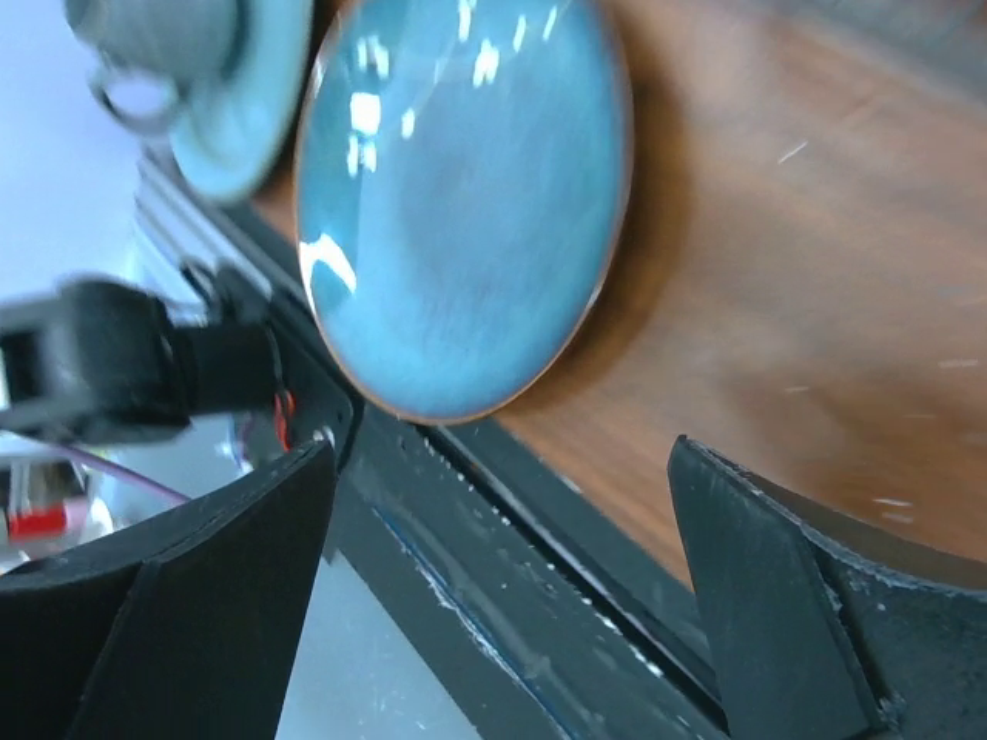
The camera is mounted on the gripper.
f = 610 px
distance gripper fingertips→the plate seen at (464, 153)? 0.183m
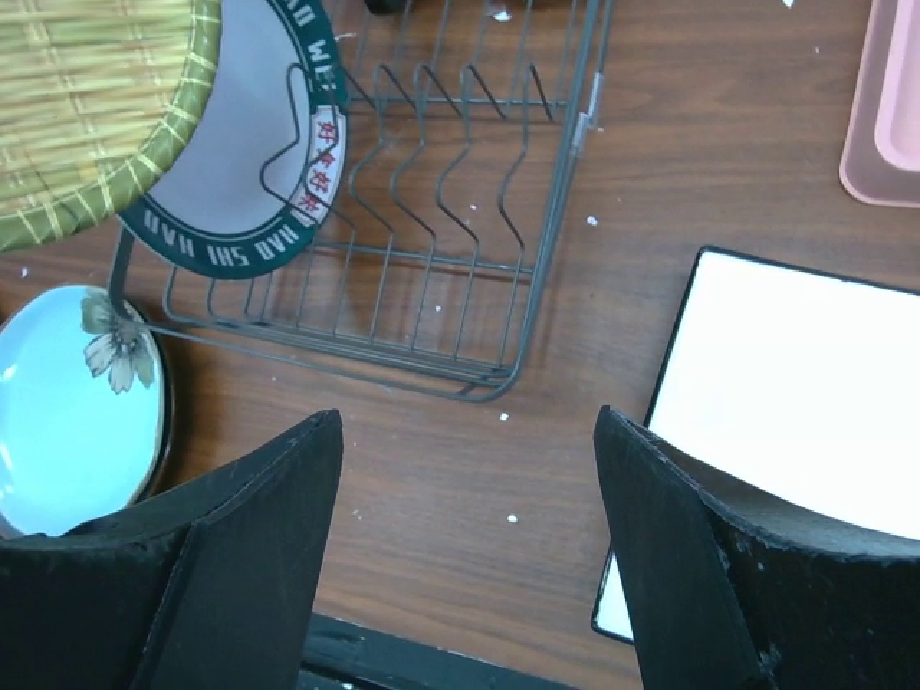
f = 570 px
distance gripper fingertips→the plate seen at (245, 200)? 0.264m
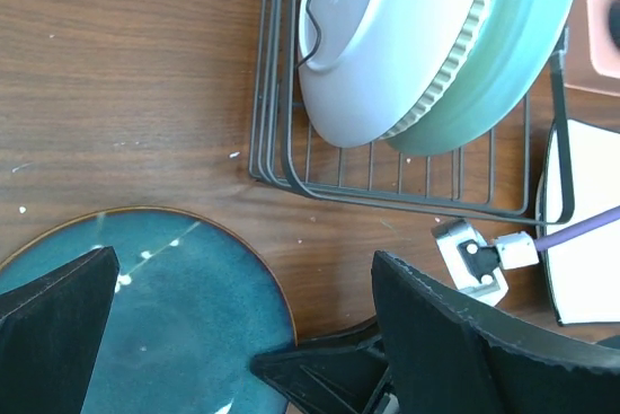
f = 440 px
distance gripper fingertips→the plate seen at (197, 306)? 0.179m
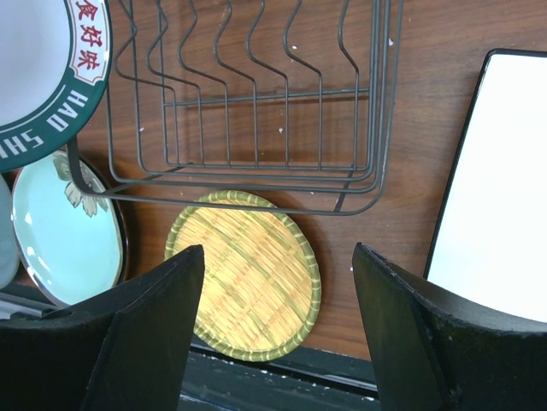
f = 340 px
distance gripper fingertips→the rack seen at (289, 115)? 0.196m
